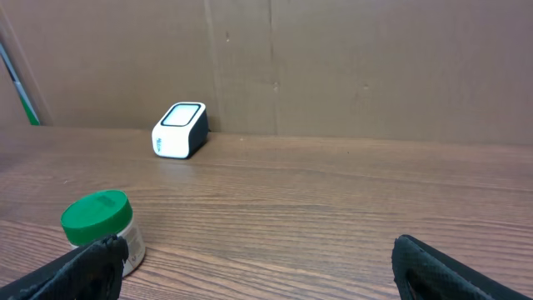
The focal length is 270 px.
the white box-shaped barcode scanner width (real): 12cm
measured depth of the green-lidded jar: 28cm
